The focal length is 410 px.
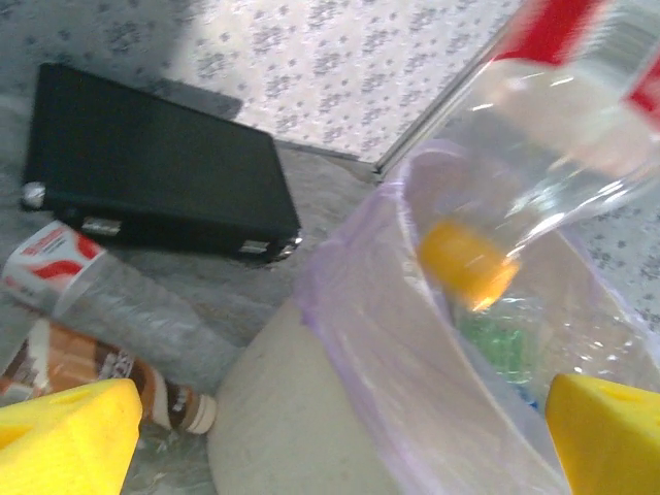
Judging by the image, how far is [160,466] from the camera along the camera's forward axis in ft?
1.11

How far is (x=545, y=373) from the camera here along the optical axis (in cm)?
34.7

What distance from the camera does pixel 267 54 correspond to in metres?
0.59

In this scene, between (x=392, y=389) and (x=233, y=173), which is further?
(x=233, y=173)

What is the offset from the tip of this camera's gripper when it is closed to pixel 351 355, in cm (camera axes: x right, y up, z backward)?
(0.7, -2.1, -11.9)

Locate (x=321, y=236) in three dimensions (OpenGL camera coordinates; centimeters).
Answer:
(-2.2, 1.8, -65.3)

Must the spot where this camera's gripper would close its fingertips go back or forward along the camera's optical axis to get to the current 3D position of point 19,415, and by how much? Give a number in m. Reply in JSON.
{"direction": "back", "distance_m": 0.020}

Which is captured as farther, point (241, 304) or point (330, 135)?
point (330, 135)

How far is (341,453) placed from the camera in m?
0.25

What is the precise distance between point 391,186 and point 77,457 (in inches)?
7.19

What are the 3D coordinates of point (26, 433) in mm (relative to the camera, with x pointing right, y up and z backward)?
(-52, -31, -67)

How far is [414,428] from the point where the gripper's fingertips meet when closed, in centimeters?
11.4

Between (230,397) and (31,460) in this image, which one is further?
(230,397)

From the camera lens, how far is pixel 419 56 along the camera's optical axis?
72.6 cm

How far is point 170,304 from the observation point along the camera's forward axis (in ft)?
1.22

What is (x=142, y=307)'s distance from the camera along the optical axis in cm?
36.6

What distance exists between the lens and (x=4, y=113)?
1.462 feet

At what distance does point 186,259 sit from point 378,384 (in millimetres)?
342

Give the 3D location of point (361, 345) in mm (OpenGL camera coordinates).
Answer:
(14, -50, -208)

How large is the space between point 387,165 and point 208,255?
0.57 m

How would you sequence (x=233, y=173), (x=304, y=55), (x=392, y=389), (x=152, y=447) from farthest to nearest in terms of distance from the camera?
(x=304, y=55) → (x=233, y=173) → (x=152, y=447) → (x=392, y=389)

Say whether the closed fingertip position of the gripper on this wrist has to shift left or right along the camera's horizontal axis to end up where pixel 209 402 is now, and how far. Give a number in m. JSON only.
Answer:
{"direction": "left", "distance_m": 0.115}

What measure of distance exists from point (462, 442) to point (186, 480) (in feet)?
0.90

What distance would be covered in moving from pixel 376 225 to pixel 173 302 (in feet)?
0.80

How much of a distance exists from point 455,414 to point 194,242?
1.199 feet

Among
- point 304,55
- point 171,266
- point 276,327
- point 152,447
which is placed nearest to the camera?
point 276,327

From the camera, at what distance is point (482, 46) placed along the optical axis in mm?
775
